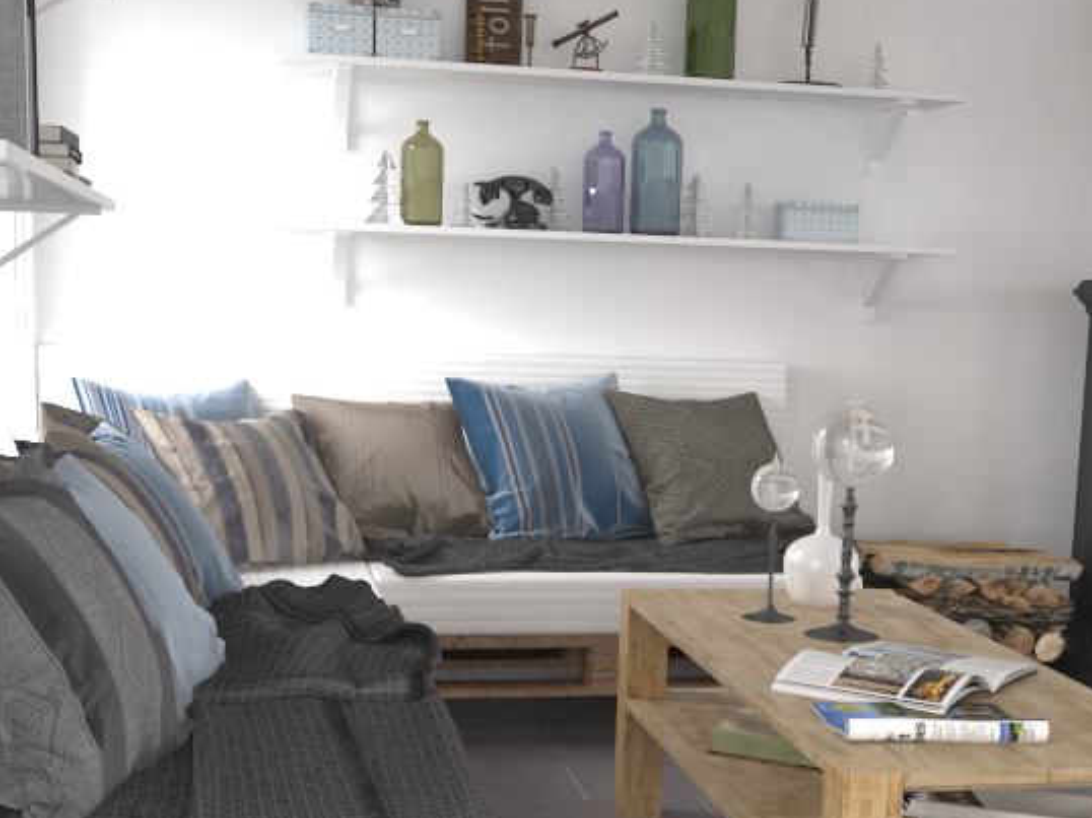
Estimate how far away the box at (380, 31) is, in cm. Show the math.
Endpoints: (306, 27), (438, 35)
True size ≈ 34.3 cm
Apparent size = √((438 - 306)² + (35 - 27)²) = 132 px
Focal length ≈ 1800 px
Depth = focal length · true size / apparent size = 1800 · 34.3 / 132 = 467.7 cm
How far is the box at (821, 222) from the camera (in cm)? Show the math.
Endpoints: (774, 219), (858, 224)
True size ≈ 23.2 cm
Apparent size = √((858 - 774)² + (224 - 219)²) = 84 px
Depth = focal length · true size / apparent size = 1800 · 23.2 / 84 = 497.1 cm
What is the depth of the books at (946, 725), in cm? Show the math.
Endpoints: (826, 722), (1049, 725)
True size ≈ 33.6 cm
Apparent size = √((1049 - 826)² + (725 - 722)²) = 223 px
Depth = focal length · true size / apparent size = 1800 · 33.6 / 223 = 271.2 cm
